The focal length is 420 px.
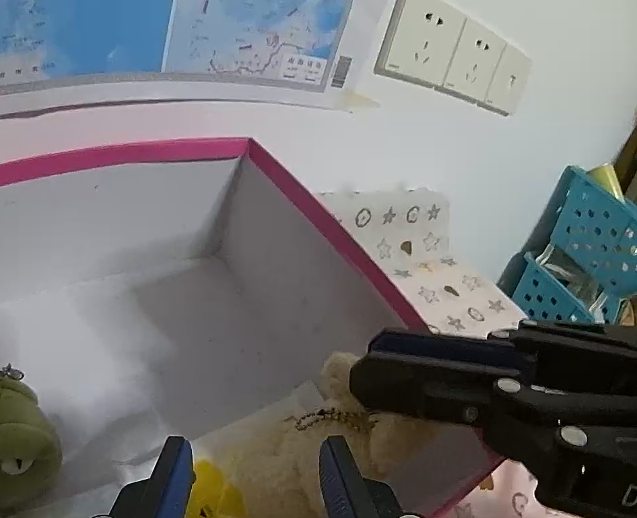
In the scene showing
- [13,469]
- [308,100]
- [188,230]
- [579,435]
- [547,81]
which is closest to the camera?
[579,435]

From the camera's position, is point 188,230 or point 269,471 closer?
point 269,471

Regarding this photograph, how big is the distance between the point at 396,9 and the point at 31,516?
408 mm

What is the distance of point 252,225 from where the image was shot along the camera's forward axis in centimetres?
27.7

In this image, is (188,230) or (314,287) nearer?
(314,287)

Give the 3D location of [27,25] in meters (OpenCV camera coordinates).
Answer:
(-0.147, -0.139, 0.159)

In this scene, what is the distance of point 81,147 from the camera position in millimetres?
228

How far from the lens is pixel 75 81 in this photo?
7.85 inches

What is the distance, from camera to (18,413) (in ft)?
0.426

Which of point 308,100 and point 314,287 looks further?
point 308,100

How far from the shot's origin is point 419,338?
0.463 feet

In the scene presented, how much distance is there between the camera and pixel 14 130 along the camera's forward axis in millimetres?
191

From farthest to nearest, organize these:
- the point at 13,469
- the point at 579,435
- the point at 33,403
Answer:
the point at 33,403
the point at 13,469
the point at 579,435

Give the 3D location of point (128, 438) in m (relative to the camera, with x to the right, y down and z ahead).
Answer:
(-0.100, 0.093, 0.188)

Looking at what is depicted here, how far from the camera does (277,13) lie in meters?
0.248

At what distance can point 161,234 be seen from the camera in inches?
10.74

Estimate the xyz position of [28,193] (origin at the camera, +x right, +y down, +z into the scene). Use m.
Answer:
(-0.159, -0.045, 0.191)

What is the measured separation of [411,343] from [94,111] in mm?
222

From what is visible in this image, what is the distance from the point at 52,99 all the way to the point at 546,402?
10.66 inches

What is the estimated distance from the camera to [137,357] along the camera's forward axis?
0.229m

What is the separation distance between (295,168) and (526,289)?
65.6cm

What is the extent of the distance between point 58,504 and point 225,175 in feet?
0.729

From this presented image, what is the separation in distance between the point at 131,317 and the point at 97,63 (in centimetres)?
16.6
